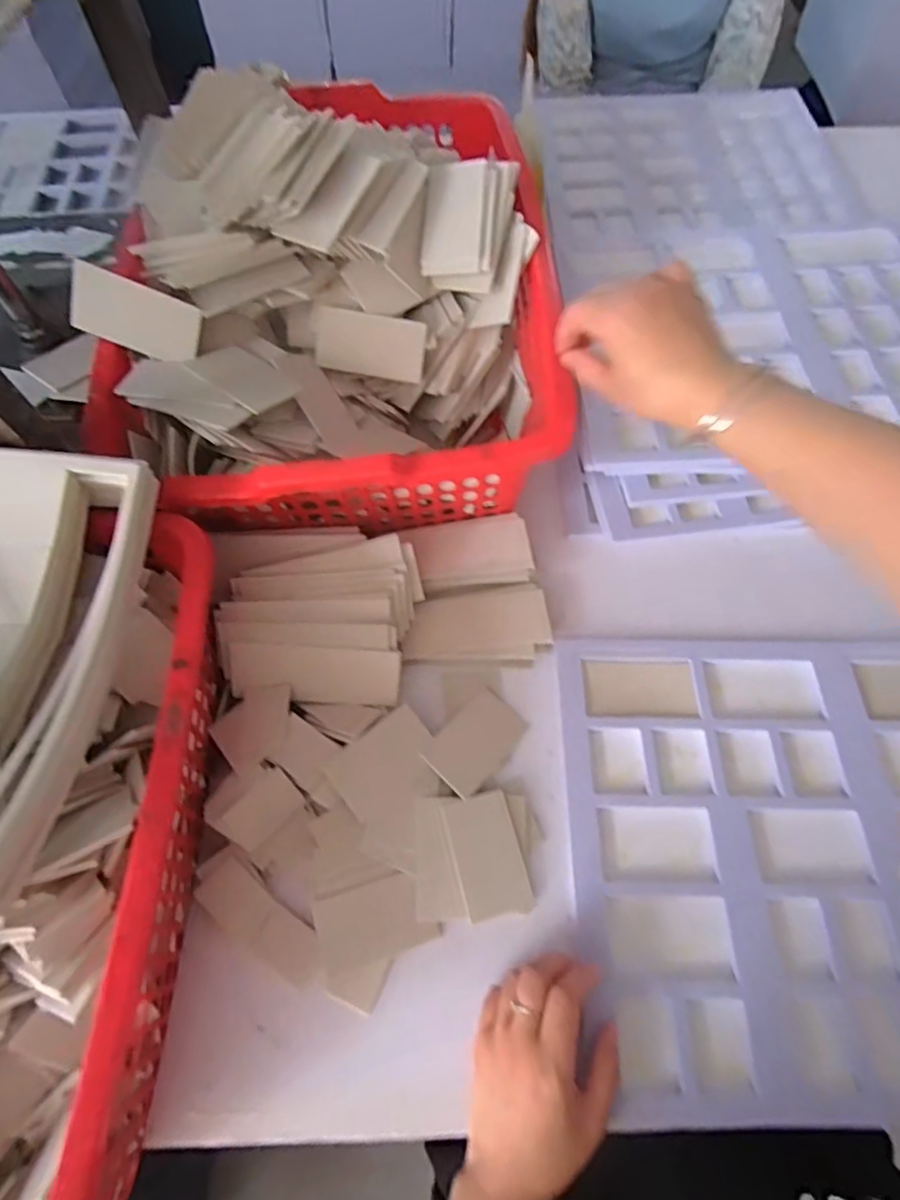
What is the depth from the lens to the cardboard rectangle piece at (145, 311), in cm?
48.6
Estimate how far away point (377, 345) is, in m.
0.539
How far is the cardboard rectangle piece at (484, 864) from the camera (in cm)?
46.3
